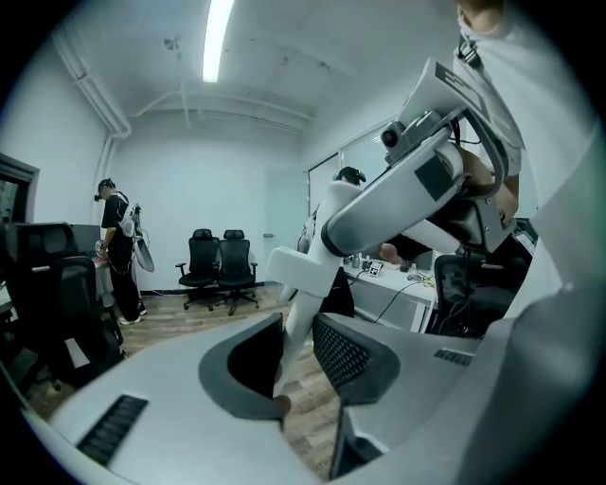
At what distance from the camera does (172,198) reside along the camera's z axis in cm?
184.2

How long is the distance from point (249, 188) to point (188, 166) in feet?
3.805

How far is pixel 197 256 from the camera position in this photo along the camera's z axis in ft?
6.614

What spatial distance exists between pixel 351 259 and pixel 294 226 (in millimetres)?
1720

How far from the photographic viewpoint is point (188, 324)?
4.347ft

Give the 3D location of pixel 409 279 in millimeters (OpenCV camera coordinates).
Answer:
(805, 269, 894)

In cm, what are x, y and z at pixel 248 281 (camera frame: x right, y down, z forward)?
(-72.0, 52.7, 187.3)

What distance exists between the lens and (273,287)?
9.045 feet

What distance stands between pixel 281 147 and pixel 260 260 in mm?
2388

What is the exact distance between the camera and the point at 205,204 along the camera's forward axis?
213.2cm

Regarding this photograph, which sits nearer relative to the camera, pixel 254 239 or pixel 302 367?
pixel 302 367

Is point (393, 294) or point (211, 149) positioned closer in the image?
point (393, 294)

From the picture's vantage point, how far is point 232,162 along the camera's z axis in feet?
7.426

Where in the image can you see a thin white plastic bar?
[289, 341]

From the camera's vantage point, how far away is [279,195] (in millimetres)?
2743

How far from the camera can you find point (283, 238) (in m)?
2.843

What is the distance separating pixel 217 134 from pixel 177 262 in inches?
95.07

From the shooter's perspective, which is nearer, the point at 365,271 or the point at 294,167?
the point at 365,271
